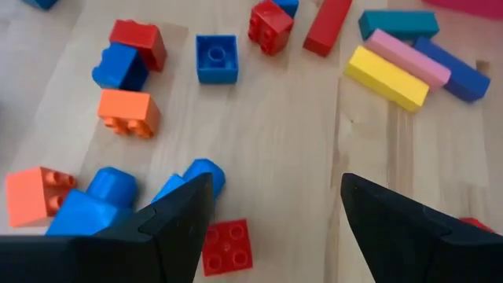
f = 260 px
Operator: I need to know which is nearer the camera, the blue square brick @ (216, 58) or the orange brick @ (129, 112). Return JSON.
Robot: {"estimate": "orange brick"}
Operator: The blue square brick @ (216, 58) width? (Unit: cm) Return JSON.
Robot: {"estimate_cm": 3.2}
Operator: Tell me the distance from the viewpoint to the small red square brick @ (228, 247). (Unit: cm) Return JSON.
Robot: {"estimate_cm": 16.2}
